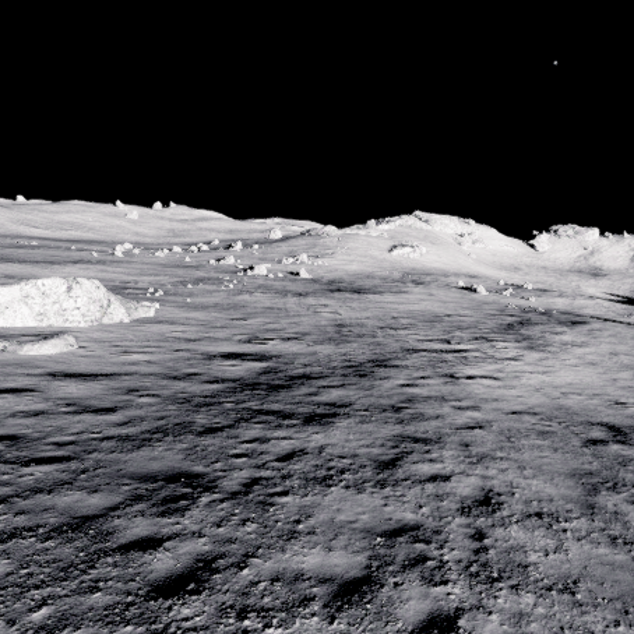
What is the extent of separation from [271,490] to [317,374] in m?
8.71

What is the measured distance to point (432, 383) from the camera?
17.3 m

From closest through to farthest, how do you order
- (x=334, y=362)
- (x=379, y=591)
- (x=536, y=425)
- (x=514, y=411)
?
(x=379, y=591) < (x=536, y=425) < (x=514, y=411) < (x=334, y=362)

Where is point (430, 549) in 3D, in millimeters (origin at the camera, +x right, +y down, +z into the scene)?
(1804, 3619, 7147)

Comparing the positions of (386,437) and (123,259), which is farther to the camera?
(123,259)

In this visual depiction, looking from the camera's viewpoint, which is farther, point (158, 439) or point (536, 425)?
point (536, 425)

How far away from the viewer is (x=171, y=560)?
21.1 ft

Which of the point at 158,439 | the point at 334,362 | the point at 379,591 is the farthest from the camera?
the point at 334,362

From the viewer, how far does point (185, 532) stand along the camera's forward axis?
7074mm

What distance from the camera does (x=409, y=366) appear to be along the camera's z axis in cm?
1975

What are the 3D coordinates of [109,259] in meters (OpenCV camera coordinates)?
(-25.25, -7.21, 55.99)

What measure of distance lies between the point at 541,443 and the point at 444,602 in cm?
764

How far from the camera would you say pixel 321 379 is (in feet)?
54.4

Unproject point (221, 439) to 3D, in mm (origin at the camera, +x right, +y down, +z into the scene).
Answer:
(-2152, 2780, 10596)

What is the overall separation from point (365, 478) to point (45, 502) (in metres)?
5.59

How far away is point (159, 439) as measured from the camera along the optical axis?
1032 centimetres

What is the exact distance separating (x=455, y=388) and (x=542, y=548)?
9574 millimetres

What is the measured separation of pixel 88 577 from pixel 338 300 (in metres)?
33.5

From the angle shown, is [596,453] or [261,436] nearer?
[261,436]

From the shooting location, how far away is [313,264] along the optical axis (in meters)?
72.8

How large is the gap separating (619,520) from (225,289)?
34.6 meters

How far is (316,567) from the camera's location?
21.3ft

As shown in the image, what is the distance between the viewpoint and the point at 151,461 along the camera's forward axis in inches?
364
